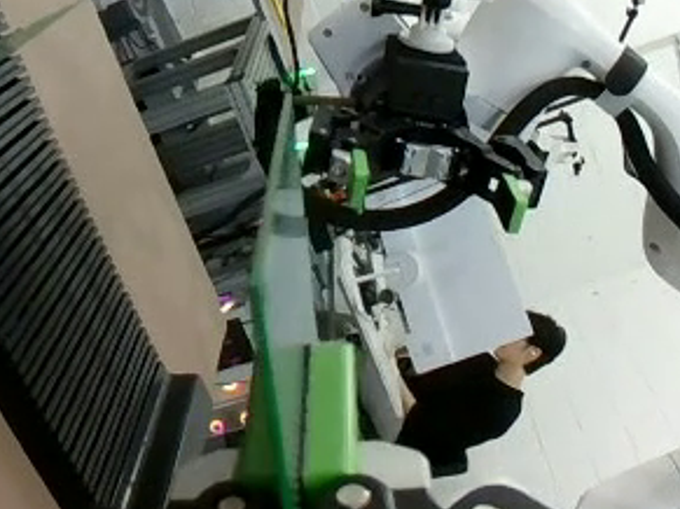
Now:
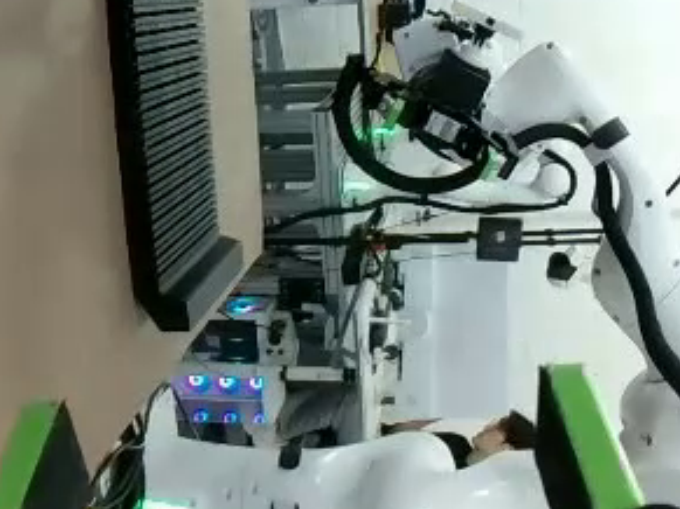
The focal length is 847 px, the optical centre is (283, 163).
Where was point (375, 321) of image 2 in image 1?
[362, 279]
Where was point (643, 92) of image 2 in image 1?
out of view
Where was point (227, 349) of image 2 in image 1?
hidden
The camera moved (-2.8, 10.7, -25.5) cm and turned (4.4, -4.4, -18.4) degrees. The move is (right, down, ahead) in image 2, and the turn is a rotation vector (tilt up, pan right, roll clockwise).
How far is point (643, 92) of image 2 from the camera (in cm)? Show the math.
In image 1: out of view, so can't triangulate
Estimated depth ≈ 413.5 cm
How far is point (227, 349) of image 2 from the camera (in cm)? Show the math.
In image 1: hidden, so can't triangulate
Estimated depth ≈ 298.2 cm
